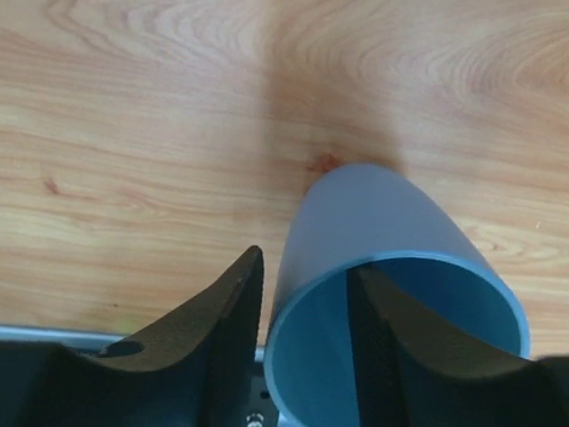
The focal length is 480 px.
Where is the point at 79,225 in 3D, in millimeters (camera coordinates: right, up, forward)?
(-101, -6, 238)

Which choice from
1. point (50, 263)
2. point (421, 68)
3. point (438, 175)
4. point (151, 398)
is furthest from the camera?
point (50, 263)

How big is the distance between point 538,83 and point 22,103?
228 millimetres

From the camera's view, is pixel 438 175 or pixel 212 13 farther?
pixel 438 175

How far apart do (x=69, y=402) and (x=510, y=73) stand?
213 mm

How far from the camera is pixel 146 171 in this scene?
0.224m

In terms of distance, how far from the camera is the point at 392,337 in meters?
0.080

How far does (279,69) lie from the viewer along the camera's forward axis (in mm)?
201

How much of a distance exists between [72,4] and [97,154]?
0.065 meters

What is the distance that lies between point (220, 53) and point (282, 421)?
0.225 m

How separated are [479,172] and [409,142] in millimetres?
39

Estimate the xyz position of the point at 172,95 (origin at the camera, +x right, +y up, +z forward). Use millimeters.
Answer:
(-48, 52, 207)

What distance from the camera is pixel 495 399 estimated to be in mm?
45

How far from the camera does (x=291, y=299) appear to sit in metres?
0.136

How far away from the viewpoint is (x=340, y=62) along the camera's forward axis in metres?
0.199

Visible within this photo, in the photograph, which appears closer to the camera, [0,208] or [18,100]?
[18,100]

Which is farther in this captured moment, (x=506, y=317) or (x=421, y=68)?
(x=421, y=68)

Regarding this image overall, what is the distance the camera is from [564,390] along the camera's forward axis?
3.4 cm

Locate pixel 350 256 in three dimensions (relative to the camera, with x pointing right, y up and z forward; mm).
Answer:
(19, -12, 134)

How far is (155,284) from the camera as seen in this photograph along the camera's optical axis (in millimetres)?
256

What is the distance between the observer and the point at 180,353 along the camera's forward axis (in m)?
0.070

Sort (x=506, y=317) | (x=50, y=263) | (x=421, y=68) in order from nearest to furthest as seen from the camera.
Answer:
(x=506, y=317) < (x=421, y=68) < (x=50, y=263)

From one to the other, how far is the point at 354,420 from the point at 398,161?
115 mm
